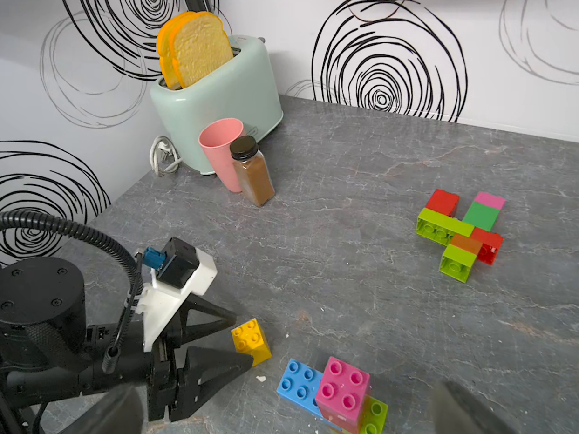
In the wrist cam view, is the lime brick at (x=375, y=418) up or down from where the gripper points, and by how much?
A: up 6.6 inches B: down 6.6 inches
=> B
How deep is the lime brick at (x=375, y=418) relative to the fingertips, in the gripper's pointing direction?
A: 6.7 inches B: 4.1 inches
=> B
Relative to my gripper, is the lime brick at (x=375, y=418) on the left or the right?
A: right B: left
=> A
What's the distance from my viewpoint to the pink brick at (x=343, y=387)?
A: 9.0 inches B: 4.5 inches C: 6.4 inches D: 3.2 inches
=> A
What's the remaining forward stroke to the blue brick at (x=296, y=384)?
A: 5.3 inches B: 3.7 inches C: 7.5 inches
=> A
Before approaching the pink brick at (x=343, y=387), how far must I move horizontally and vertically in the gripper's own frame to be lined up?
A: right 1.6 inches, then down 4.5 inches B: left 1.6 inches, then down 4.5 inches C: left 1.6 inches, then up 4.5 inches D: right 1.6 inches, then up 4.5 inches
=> A
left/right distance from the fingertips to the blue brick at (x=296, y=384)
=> Right 0.3 inches.
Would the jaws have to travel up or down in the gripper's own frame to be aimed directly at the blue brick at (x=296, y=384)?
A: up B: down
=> B
